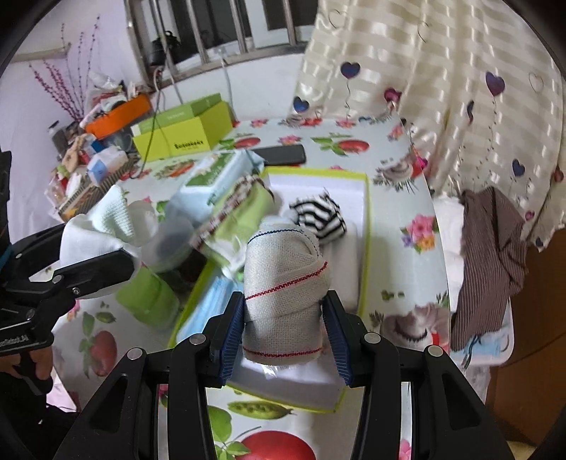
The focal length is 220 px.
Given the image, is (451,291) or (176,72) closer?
(451,291)

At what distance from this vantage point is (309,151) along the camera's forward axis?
1.323 feet

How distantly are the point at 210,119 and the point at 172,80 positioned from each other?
0.306 meters

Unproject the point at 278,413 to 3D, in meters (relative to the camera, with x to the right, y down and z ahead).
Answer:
(-0.003, 0.146, 0.141)

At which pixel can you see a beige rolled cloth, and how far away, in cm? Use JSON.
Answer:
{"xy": [287, 283], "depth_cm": 10.3}

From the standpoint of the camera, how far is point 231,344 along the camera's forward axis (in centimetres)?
8.1

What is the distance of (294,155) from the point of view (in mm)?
383

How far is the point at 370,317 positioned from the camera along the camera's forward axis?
187mm

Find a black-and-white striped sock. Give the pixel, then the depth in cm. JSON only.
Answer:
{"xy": [318, 212], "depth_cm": 19.9}

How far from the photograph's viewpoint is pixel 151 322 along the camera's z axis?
185mm

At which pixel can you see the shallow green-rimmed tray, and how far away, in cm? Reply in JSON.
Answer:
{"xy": [366, 226], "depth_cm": 22.2}

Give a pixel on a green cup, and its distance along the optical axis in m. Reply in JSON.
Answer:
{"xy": [148, 294], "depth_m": 0.174}

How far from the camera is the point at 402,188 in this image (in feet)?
0.918

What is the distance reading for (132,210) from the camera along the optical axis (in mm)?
108

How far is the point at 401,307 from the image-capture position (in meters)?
0.185

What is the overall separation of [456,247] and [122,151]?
1.000m

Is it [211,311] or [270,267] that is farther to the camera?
[211,311]

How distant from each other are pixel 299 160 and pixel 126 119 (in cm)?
64.3

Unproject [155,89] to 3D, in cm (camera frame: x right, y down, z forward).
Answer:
(-45.0, -53.7, 53.7)

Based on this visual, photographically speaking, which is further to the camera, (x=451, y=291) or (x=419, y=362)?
(x=451, y=291)

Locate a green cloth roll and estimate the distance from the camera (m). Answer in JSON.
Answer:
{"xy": [240, 216], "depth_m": 0.218}

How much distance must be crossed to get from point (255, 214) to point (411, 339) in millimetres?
203
